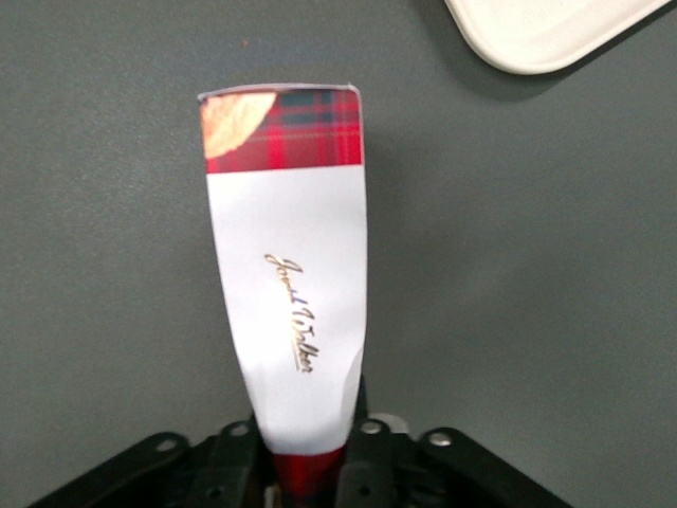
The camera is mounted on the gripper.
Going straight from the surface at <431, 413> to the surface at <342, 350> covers 11.6 centimetres.
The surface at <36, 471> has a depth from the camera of 19.6 centimetres.
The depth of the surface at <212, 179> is 10.1 centimetres.
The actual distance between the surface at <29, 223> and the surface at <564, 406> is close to 26.6 centimetres.
